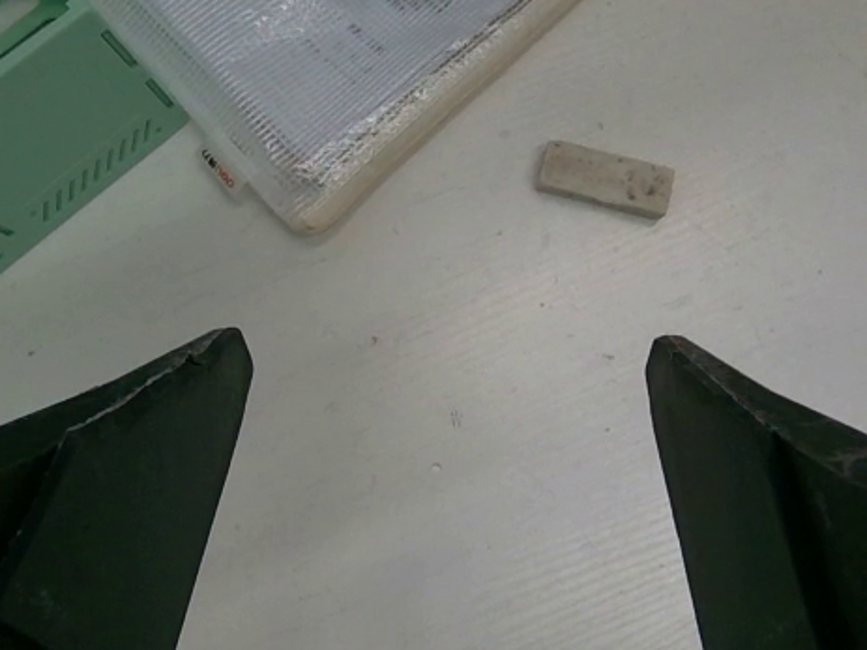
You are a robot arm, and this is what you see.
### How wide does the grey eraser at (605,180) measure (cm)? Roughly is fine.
2cm

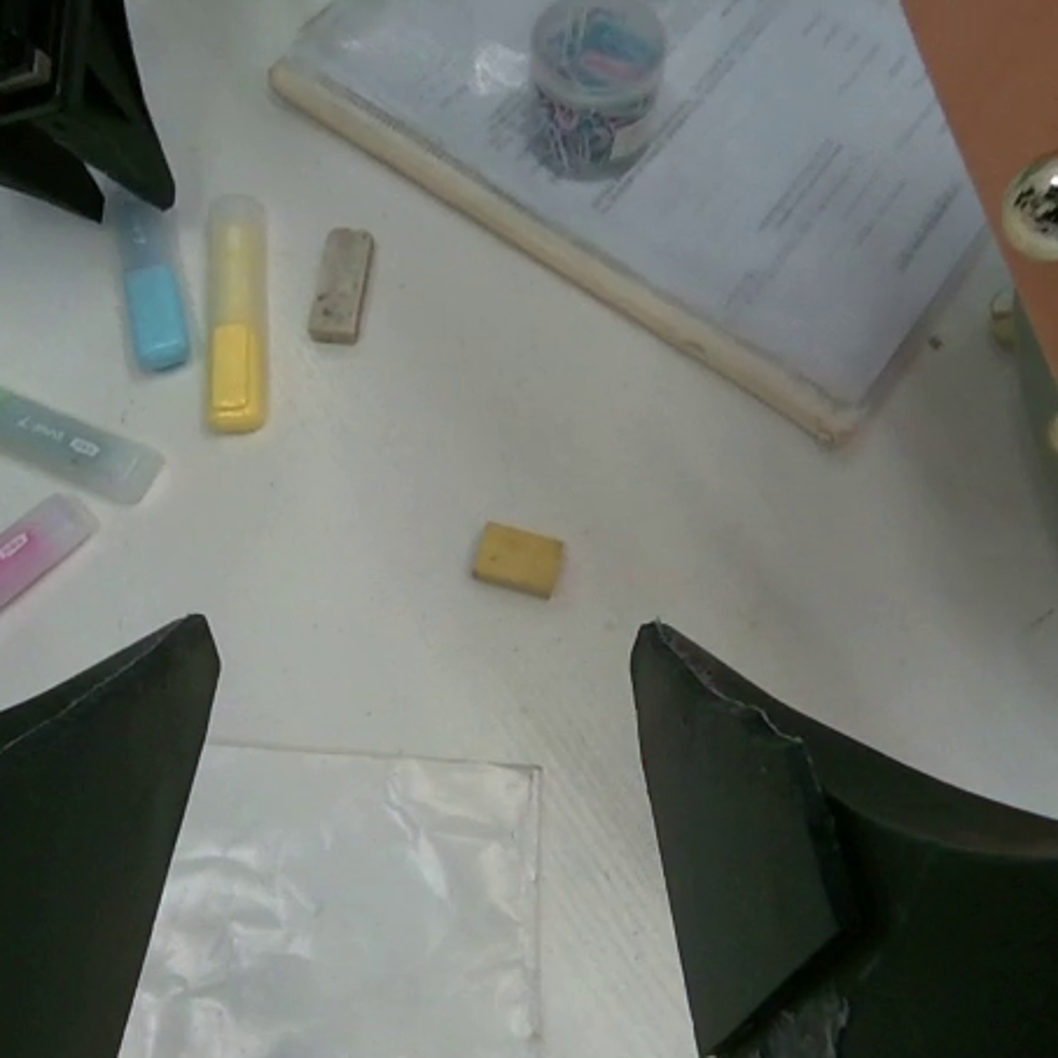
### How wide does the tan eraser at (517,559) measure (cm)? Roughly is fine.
3cm

